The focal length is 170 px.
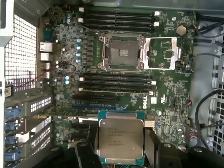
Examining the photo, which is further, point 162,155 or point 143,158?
point 143,158

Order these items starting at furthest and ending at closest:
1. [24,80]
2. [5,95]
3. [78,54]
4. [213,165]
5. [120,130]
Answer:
[78,54], [24,80], [5,95], [120,130], [213,165]

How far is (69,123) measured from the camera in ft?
1.14

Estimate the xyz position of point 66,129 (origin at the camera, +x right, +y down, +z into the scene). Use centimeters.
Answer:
(-9.6, 9.7, 34.7)

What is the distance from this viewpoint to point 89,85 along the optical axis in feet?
1.09

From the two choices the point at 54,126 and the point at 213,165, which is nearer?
the point at 213,165

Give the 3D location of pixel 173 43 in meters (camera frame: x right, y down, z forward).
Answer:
(0.115, -0.075, 0.308)

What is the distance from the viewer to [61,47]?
33.5 centimetres

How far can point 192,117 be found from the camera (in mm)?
364

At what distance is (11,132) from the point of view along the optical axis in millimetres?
229

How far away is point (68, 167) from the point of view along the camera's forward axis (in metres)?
0.10

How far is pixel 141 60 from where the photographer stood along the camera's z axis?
13.24 inches

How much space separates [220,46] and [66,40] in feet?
1.06

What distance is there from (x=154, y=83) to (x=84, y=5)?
0.685 feet

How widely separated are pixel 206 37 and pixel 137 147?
31.1 cm

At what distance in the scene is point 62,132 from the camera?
34.7cm
